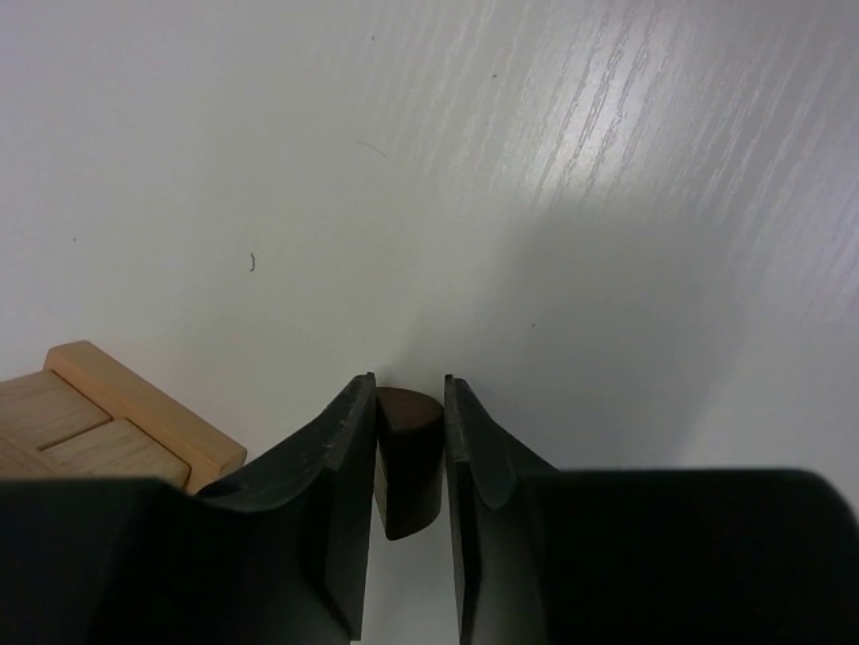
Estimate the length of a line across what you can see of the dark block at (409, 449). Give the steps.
Actual size ≈ 3.8 cm
Edge pixels: (408, 535), (411, 392)
Size in pixels = √((411 - 408)² + (535 - 392)²) = 143 px
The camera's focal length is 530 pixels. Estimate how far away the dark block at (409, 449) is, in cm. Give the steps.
Depth = focal length × actual size / size in pixels = 530 × 3.8 / 143 = 14.1 cm
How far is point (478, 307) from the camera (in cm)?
14.7
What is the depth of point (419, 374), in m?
0.16
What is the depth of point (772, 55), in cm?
11.9
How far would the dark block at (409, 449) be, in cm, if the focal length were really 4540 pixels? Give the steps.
Depth = focal length × actual size / size in pixels = 4540 × 3.8 / 143 = 120.6 cm
